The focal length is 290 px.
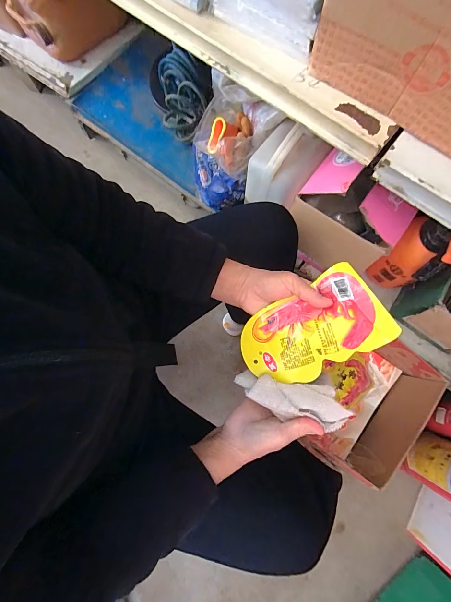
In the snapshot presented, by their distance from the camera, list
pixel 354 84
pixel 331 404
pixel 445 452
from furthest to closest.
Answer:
pixel 445 452 → pixel 354 84 → pixel 331 404

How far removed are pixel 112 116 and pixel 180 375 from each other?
0.837 meters

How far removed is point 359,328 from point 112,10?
108.4cm

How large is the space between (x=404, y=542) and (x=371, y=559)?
104 millimetres

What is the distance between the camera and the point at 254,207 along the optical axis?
0.523m

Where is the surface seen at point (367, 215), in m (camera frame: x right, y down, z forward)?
(0.257, -0.155, 0.520)

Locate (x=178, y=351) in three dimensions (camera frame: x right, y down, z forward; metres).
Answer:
(-0.148, 0.159, 0.910)

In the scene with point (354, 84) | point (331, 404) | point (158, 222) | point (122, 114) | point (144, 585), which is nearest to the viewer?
point (331, 404)

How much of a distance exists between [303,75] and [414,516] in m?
1.077

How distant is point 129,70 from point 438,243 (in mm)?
1014

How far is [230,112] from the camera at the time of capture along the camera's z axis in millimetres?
719

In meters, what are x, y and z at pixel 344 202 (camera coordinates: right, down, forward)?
(0.243, -0.200, 0.586)

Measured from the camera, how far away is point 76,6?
2.724 ft

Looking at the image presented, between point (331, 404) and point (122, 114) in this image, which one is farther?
point (122, 114)

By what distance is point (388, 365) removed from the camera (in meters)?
0.793

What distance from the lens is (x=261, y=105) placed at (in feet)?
1.948

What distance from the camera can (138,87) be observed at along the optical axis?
917mm

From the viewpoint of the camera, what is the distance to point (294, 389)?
34.4 cm

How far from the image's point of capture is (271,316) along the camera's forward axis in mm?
366

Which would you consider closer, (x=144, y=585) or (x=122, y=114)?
(x=144, y=585)

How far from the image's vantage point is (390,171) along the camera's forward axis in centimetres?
43.0

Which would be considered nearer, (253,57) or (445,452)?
(253,57)

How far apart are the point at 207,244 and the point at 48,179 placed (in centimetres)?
18.8
